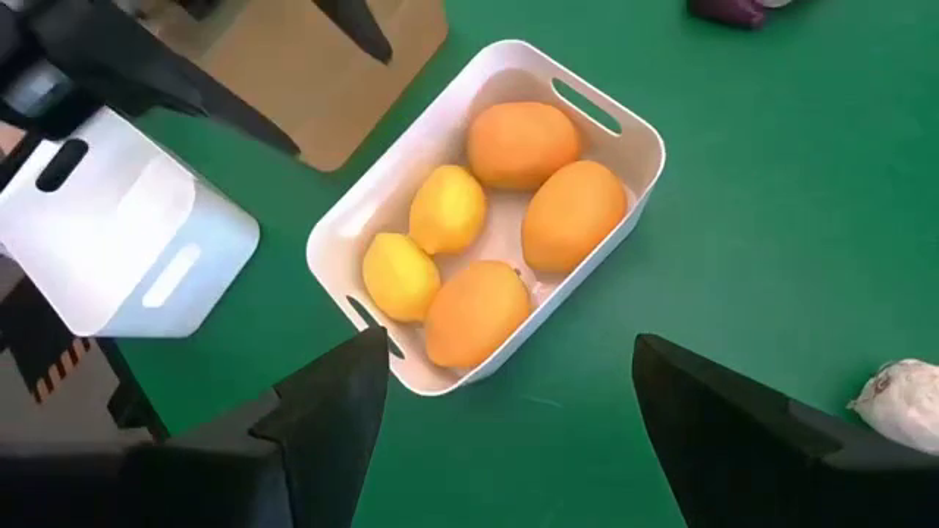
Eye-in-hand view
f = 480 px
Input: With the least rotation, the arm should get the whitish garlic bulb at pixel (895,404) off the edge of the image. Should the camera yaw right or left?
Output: Left
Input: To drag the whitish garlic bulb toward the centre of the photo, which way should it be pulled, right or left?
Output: Left
